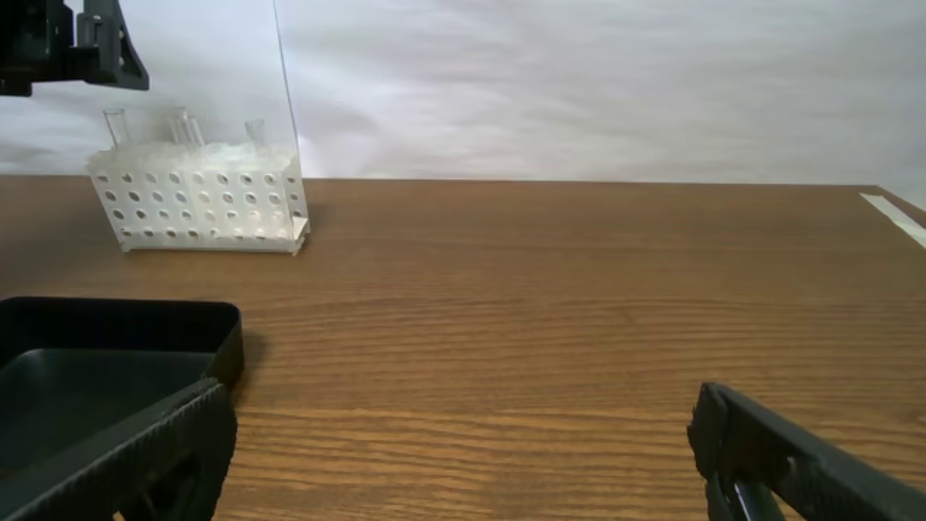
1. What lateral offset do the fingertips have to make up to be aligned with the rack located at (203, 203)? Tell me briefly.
Estimate: 266 mm left.
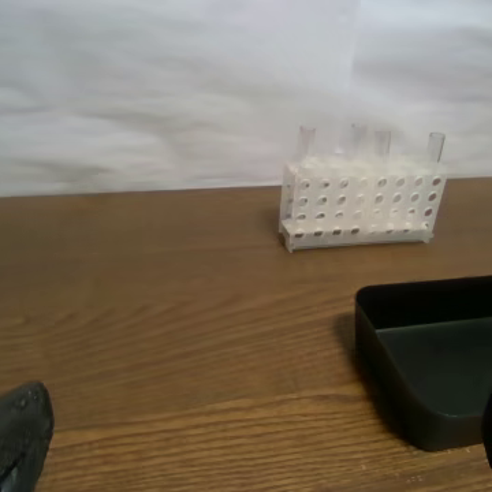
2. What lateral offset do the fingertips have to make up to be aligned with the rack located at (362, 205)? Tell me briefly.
Estimate: 97 mm right.
